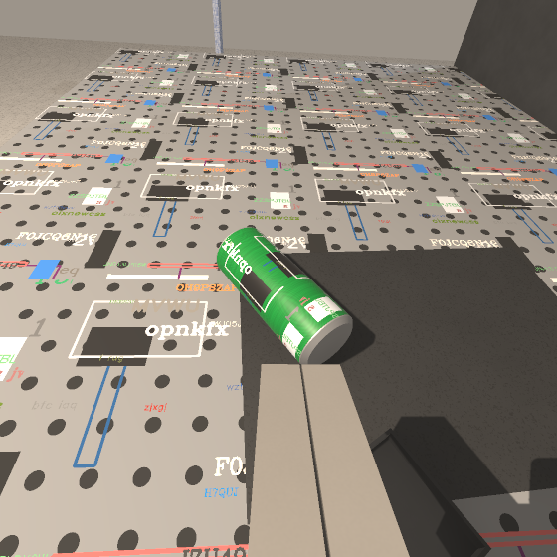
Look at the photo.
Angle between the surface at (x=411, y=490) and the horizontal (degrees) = 0
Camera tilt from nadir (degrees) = 44
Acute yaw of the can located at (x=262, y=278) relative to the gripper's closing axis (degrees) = 54
